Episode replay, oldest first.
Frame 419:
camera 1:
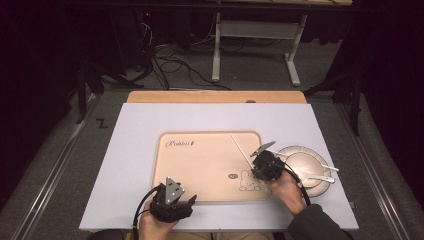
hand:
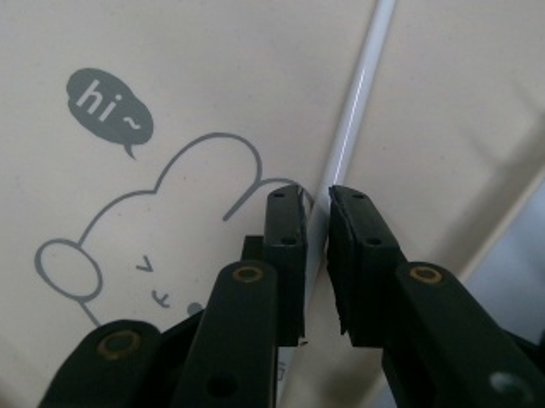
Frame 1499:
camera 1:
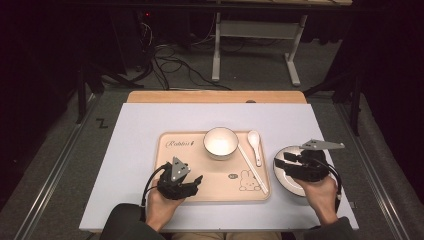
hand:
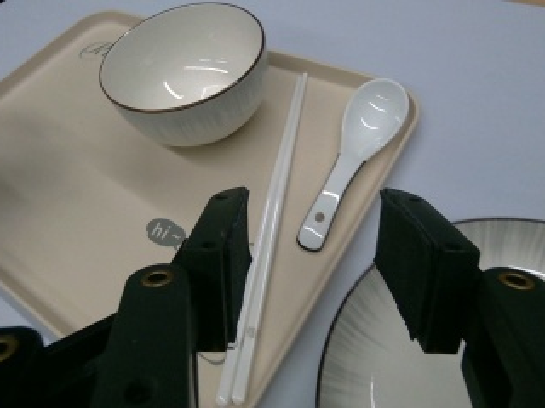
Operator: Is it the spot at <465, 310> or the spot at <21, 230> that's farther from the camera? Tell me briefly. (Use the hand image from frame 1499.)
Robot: I'd go with the spot at <21, 230>.
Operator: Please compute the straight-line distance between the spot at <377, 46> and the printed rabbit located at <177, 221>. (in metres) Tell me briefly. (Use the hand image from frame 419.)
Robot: It's about 0.086 metres.
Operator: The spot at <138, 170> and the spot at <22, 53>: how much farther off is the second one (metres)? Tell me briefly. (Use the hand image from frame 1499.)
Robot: 0.122 metres, approximately.
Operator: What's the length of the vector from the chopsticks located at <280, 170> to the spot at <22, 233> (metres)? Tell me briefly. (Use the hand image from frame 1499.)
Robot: Just about 0.193 metres.
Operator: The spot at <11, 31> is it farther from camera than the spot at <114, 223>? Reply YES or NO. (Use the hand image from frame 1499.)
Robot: YES.
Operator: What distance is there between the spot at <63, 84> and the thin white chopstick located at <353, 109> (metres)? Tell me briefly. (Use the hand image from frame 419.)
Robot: Best guess: 0.092 metres.
